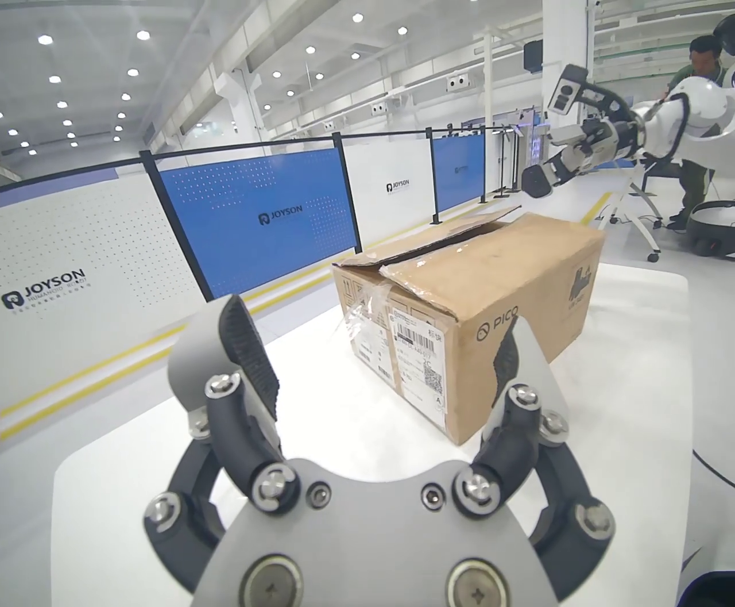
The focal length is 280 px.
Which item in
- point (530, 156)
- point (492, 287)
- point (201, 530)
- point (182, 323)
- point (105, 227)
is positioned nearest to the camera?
point (201, 530)

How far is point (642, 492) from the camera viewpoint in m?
0.22

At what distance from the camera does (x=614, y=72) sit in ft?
14.64

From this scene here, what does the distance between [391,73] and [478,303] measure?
6.86 metres

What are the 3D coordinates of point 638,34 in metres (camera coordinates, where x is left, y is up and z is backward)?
(-4.505, 4.591, -3.872)

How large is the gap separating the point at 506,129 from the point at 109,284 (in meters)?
5.28

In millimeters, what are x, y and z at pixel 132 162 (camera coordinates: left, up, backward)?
(1494, 869, -1599)

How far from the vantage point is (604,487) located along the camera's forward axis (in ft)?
0.76

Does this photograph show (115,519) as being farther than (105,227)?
No

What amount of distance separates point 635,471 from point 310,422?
1.159 ft

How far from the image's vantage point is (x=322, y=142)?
2544mm

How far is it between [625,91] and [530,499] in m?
7.40

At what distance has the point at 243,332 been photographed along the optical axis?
10.8cm

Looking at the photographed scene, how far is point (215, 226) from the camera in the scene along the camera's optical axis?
196.0 centimetres

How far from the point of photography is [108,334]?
1.68 m

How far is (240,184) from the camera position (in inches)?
78.77

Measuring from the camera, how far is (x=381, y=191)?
2959 millimetres

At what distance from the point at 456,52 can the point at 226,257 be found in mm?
5699

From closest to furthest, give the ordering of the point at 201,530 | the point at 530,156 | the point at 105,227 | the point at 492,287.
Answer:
the point at 201,530, the point at 492,287, the point at 105,227, the point at 530,156

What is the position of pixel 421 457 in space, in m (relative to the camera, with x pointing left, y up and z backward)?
(-0.051, -0.164, -0.291)

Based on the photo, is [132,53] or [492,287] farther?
[132,53]

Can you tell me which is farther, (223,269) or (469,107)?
(469,107)

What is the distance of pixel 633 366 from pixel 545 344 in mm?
145
